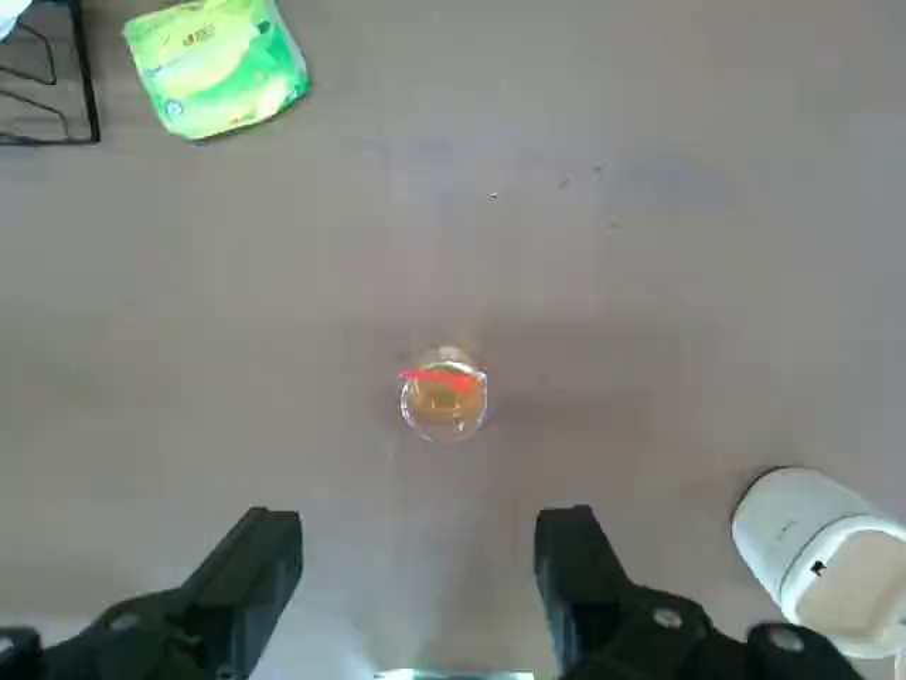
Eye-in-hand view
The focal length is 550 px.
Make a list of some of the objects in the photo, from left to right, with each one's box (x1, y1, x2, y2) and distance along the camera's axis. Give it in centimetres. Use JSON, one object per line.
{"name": "black wire rack", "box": [0, 0, 101, 146], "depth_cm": 54.4}
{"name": "green tissue pack", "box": [123, 0, 309, 140], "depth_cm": 47.9}
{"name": "clear glass cup", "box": [401, 346, 487, 442], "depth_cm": 55.7}
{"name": "white trash can", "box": [732, 468, 906, 659], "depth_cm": 49.4}

